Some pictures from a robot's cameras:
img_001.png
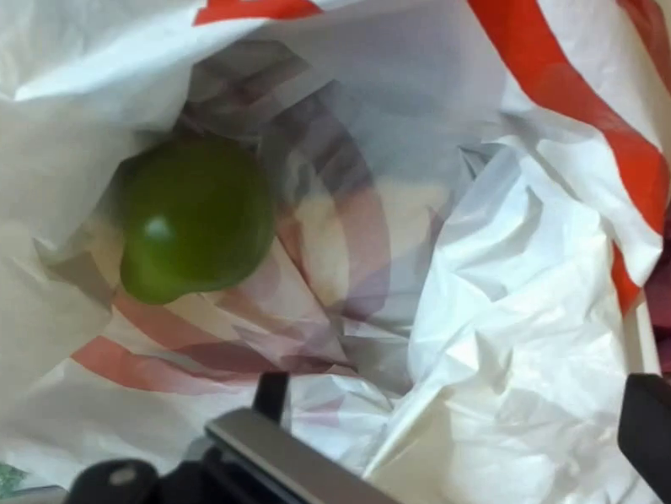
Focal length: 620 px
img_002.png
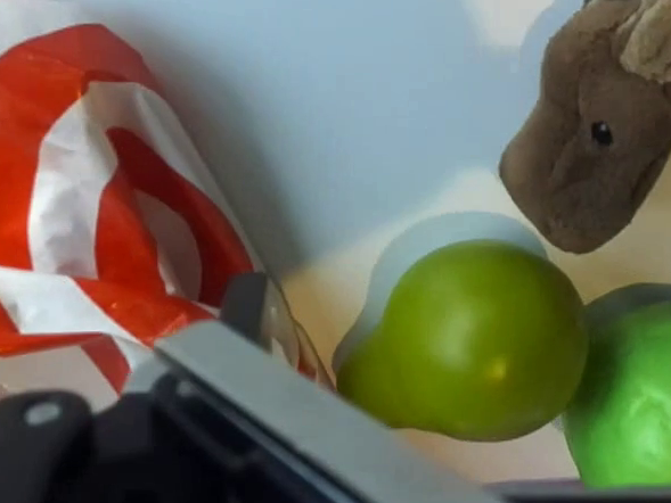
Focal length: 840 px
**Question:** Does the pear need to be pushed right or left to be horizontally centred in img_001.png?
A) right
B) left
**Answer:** A

